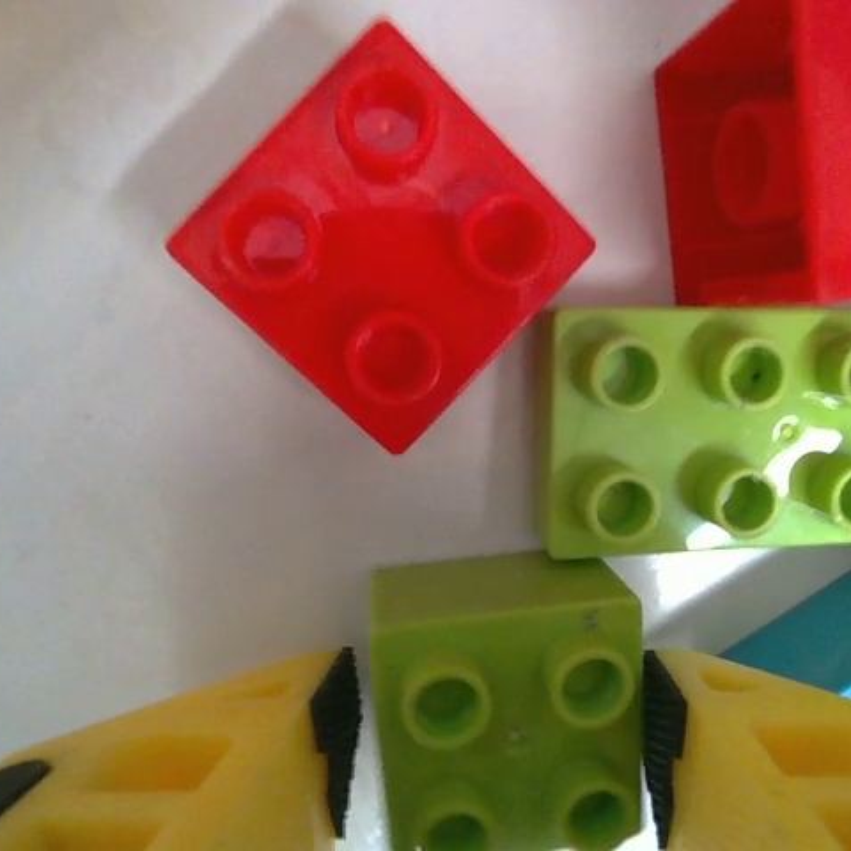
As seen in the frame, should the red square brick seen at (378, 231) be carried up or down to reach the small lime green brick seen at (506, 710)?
down
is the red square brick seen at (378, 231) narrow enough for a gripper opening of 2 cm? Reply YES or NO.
NO
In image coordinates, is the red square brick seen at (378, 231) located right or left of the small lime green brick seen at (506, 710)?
left
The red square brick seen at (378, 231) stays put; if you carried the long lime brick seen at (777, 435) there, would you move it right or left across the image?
left
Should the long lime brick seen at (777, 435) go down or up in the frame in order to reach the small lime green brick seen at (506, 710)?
down
